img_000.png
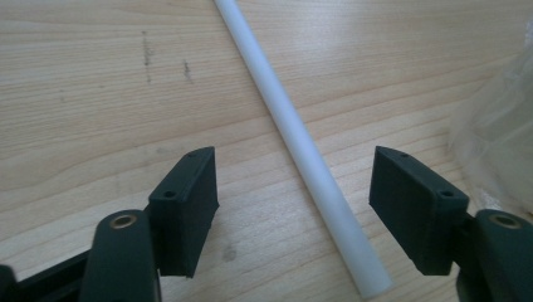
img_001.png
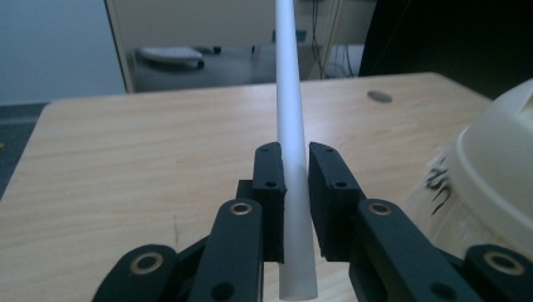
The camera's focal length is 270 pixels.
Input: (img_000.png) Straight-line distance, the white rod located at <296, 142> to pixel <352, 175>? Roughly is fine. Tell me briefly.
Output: It comes to 3 cm.
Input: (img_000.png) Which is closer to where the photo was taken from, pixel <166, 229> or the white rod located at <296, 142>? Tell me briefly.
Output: I'd say pixel <166, 229>.
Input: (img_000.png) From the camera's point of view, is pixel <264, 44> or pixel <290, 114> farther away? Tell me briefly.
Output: Pixel <264, 44> sits farther back.
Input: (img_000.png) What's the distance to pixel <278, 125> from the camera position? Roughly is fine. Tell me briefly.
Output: Looks like 14 cm.
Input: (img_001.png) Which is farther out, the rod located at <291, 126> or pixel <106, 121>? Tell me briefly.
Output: Pixel <106, 121>, it's more distant.
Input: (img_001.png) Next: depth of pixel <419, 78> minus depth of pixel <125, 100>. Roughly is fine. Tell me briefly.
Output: Estimated 21 cm.
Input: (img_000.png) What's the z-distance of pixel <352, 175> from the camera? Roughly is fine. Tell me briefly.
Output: Estimated at 14 cm.
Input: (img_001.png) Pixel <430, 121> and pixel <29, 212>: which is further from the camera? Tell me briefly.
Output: Pixel <430, 121> is more distant.
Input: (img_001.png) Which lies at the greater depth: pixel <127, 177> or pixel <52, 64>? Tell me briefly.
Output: The more distant is pixel <52, 64>.
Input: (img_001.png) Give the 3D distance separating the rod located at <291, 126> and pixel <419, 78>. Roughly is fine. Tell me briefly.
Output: It comes to 64 cm.
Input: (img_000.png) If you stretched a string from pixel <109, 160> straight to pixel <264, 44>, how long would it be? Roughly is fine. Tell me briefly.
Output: About 11 cm.
